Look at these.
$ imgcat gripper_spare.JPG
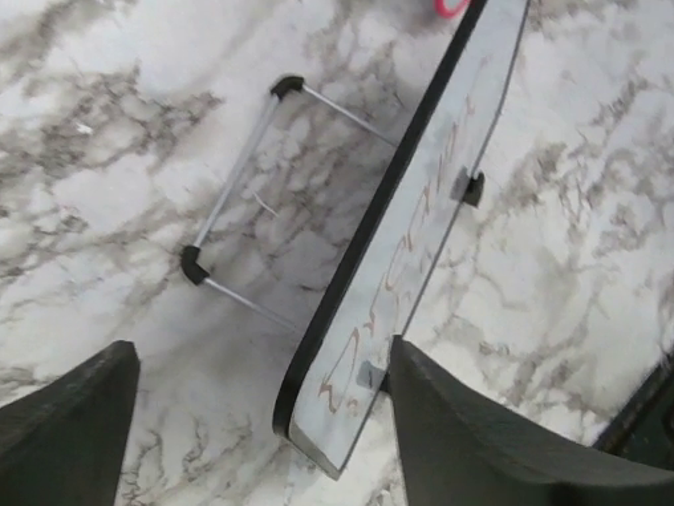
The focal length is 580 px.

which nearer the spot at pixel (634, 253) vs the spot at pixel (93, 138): the spot at pixel (93, 138)
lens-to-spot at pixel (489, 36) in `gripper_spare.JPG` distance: 26.0 cm
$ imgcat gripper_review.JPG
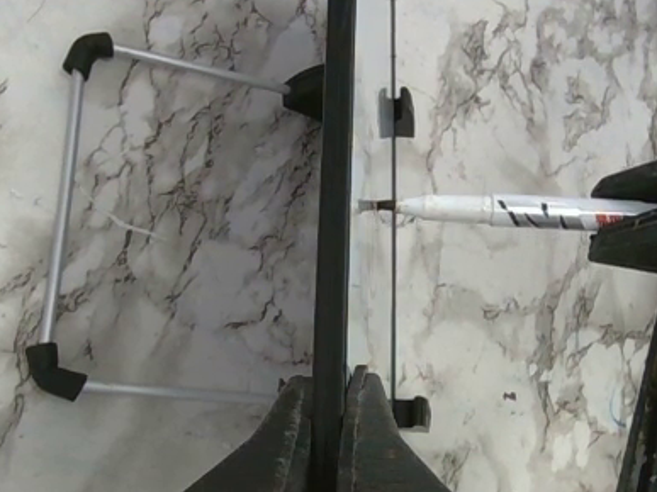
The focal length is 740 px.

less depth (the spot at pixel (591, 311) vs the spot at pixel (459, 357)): the spot at pixel (459, 357)
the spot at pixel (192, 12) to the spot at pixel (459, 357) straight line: 21.9 cm
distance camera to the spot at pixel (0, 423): 26.6 cm
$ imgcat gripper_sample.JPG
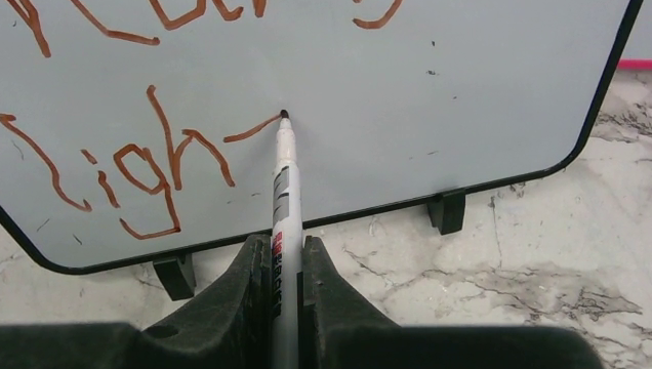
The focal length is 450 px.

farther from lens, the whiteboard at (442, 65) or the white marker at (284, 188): the whiteboard
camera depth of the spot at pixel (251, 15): 16.4 cm
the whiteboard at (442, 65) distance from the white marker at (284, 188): 9.2 cm
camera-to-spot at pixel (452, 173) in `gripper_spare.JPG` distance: 32.1 cm
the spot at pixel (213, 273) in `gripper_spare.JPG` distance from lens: 35.3 cm
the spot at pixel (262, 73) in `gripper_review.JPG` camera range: 37.9 cm
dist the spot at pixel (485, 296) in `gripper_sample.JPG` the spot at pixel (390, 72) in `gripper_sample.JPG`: 15.5 cm
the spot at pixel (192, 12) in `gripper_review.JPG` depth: 36.9 cm
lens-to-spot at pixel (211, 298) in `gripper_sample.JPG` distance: 9.1 cm
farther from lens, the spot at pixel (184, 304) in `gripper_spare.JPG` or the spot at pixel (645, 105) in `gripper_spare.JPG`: the spot at pixel (645, 105) in `gripper_spare.JPG`
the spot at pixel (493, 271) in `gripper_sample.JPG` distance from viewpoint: 27.3 cm
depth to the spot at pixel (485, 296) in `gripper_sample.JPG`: 27.0 cm
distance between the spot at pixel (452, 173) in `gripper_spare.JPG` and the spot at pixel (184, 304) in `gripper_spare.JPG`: 17.3 cm
